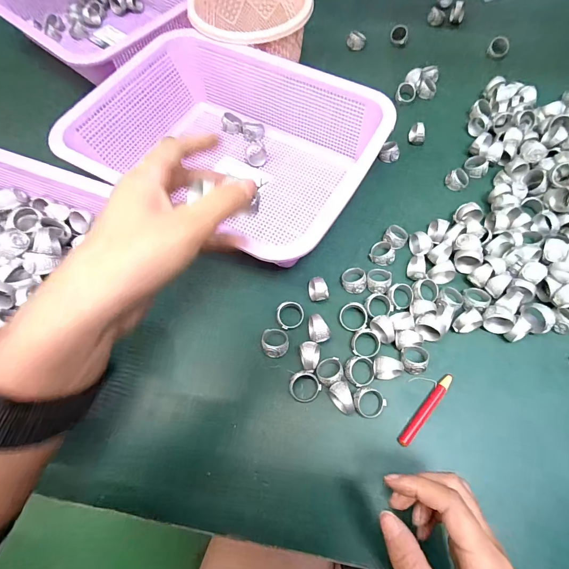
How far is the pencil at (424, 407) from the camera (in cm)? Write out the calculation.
Edge pixels: (450, 374), (400, 445)
Physical size across the view ≈ 7.6 cm
Size in pixels = √((450 - 400)² + (445 - 374)²) = 87 px
Focal length ≈ 340 px
Depth = focal length × physical size / size in pixels = 340 × 7.6 / 87 = 29.7 cm
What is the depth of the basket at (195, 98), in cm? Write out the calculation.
Edge pixels: (112, 73), (353, 195)
Physical size across the view ≈ 29.7 cm
Size in pixels = √((353 - 112)² + (195 - 73)²) = 270 px
Depth = focal length × physical size / size in pixels = 340 × 29.7 / 270 = 37.4 cm
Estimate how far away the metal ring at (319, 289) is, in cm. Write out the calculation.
Edge pixels: (318, 277), (318, 301)
Physical size across the view ≈ 2.5 cm
Size in pixels = 301 - 277 = 24 px
Depth = focal length × physical size / size in pixels = 340 × 2.5 / 24 = 35.4 cm
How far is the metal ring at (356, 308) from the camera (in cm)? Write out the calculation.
Edge pixels: (353, 302), (353, 332)
Physical size across the view ≈ 2.9 cm
Size in pixels = 332 - 302 = 30 px
Depth = focal length × physical size / size in pixels = 340 × 2.9 / 30 = 32.9 cm
